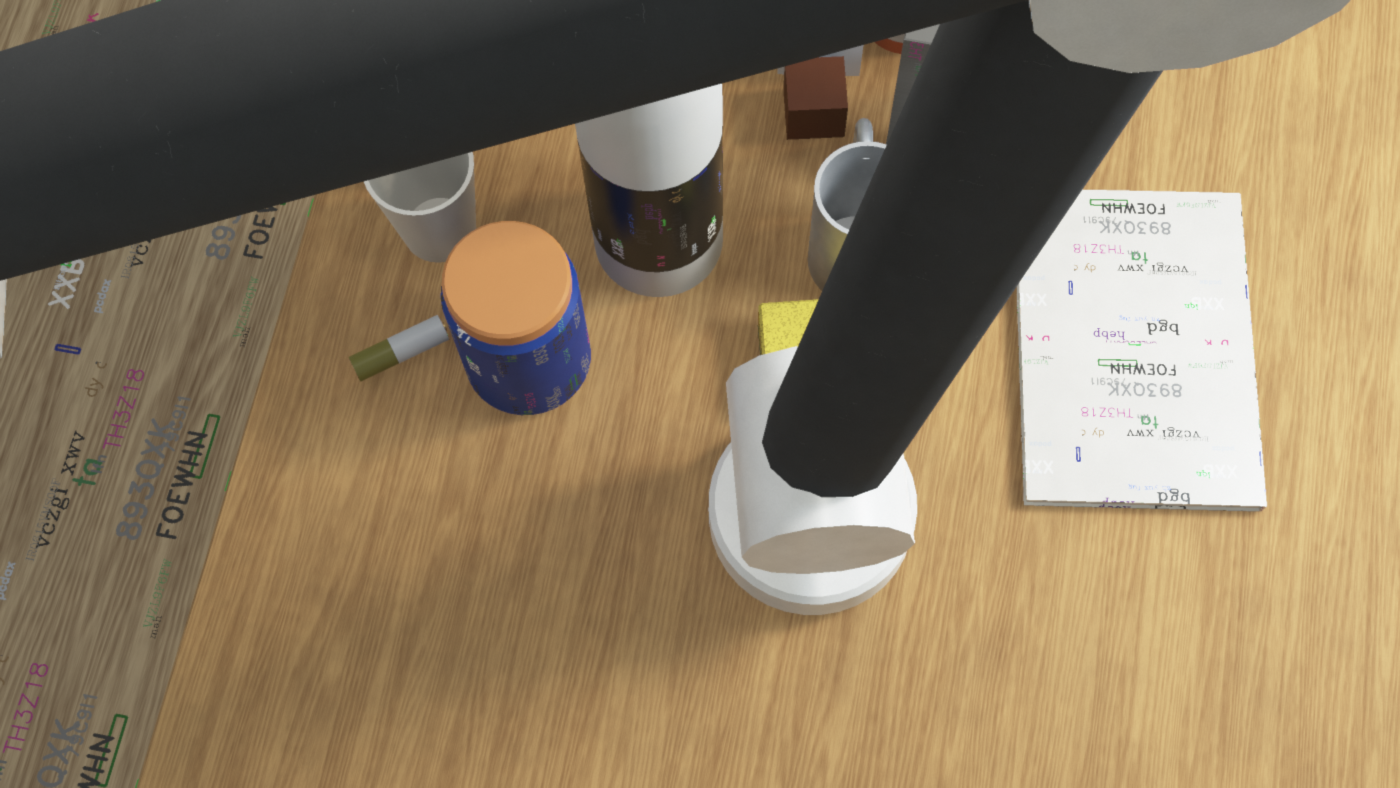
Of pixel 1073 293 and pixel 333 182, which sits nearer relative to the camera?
pixel 333 182

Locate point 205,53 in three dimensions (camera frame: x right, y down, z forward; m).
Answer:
(-0.157, -0.108, 0.566)

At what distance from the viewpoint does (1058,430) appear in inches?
45.39

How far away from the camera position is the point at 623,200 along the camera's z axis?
3.533 feet

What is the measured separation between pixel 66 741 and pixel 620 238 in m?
0.936

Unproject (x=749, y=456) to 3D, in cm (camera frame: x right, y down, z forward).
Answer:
(2.8, 3.6, 101.7)

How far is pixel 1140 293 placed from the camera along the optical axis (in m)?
1.186

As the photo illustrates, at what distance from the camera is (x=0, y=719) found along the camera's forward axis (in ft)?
5.726

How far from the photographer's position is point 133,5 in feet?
6.670

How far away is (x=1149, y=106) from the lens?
4.101 ft

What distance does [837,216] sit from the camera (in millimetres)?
1212

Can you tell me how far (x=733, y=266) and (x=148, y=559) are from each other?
0.864 metres

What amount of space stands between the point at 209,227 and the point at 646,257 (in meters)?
0.934

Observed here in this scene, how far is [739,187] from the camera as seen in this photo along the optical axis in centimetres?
123.2

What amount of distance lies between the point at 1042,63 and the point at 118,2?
168.4 cm

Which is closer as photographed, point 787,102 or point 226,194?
point 226,194
